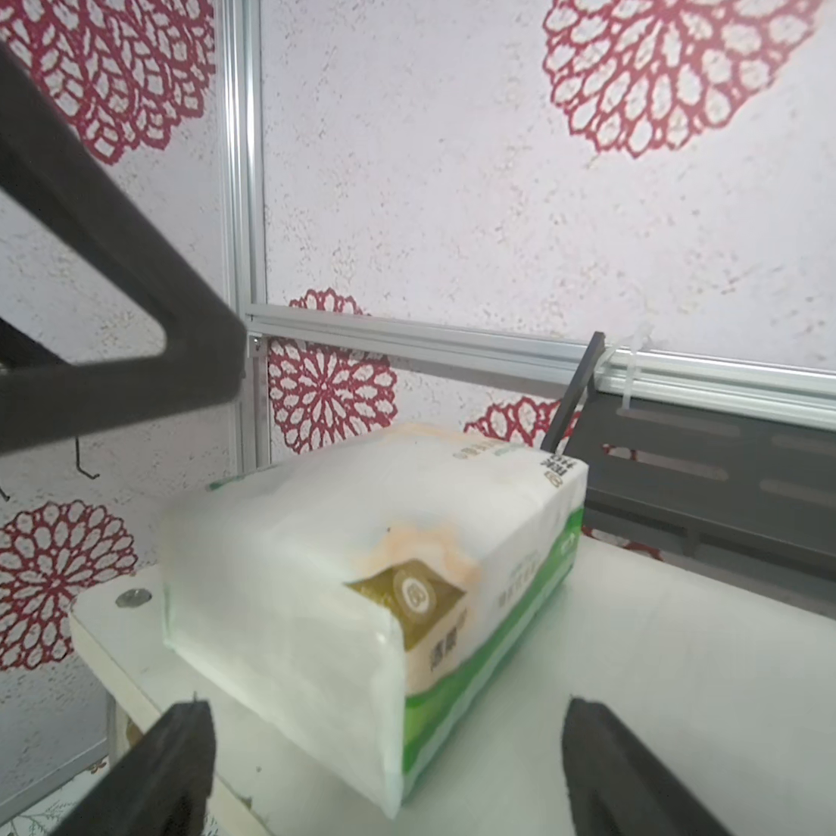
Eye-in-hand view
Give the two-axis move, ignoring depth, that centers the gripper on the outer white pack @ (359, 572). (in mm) Left by 7 mm; up by 8 mm.
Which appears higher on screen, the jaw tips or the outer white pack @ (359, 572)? The outer white pack @ (359, 572).
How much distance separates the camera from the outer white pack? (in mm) 122 mm.
